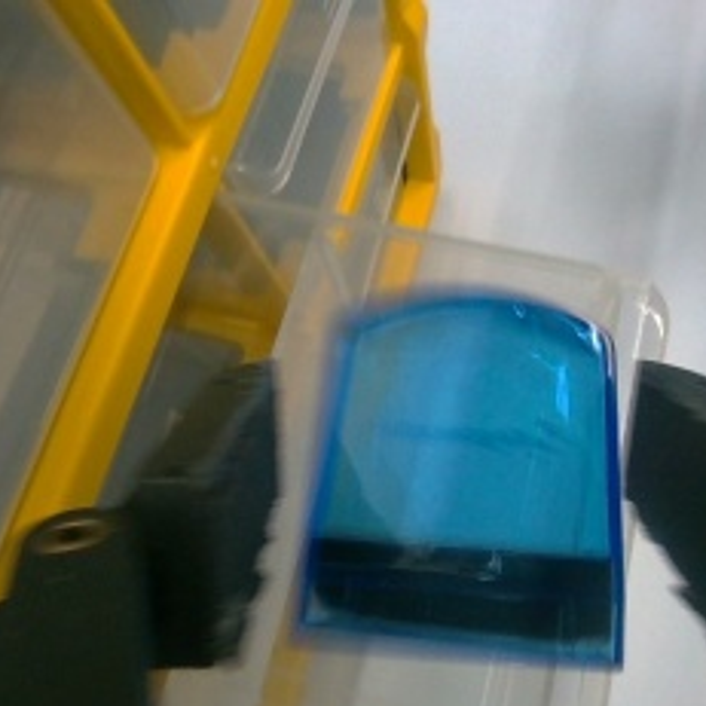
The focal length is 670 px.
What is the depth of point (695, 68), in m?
0.378
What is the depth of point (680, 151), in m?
0.364
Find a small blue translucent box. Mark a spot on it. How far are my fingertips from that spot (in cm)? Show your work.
Where the fingertips would meet: pixel (454, 411), depth ≈ 11.4 cm
Small blue translucent box: pixel (453, 566), depth ≈ 8.1 cm
Ahead = object depth - fingertip depth = 8.1 - 11.4 = -3.3 cm
Right of the fingertips ≈ -0.3 cm
Down from the fingertips ≈ 1.7 cm
Total distance = √(ahead² + right² + down²) = √((-3.3)² + (-0.3)² + 1.7²) = 3.7 cm
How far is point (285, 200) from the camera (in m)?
0.164
